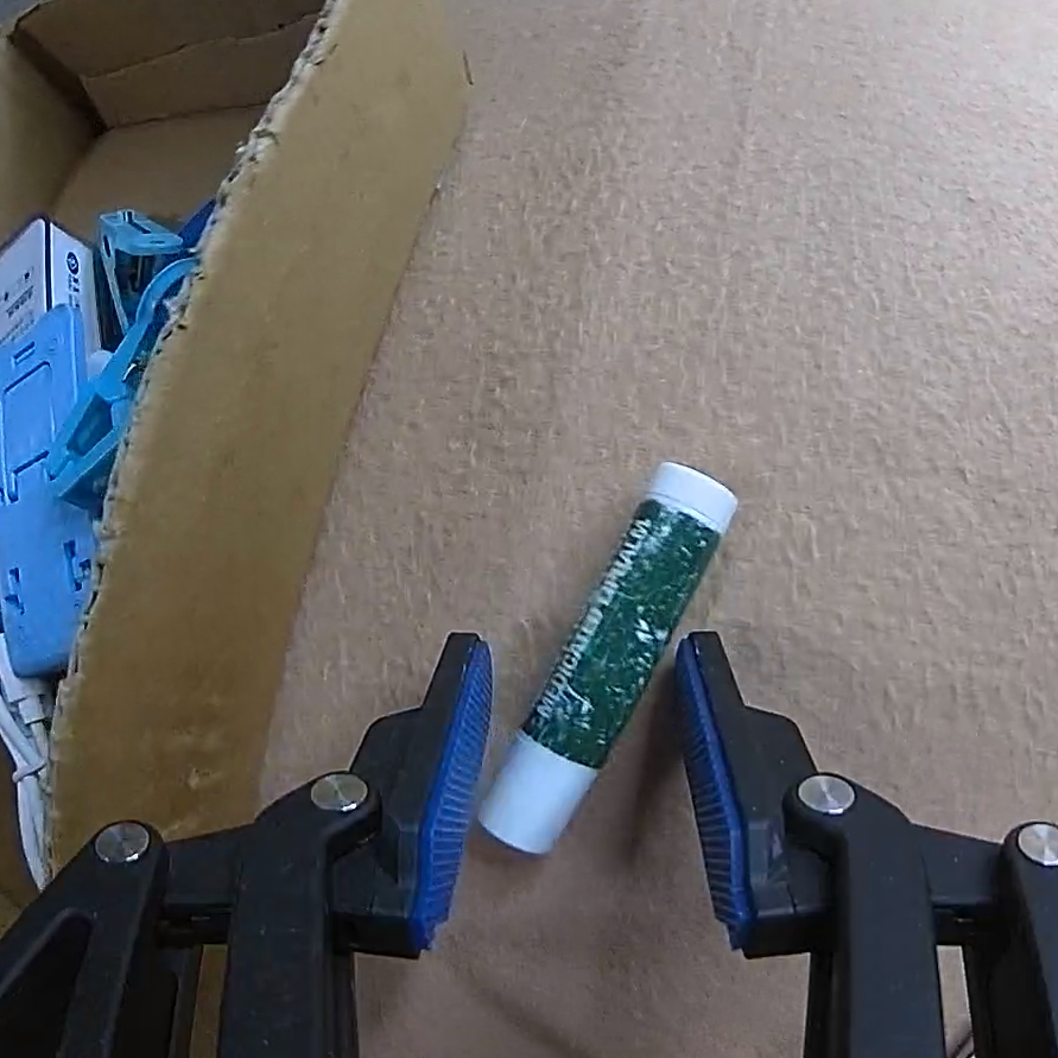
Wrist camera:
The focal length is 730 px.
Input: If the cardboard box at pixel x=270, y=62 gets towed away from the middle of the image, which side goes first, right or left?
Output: left
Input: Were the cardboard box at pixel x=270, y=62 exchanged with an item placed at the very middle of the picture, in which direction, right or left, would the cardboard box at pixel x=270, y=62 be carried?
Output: right
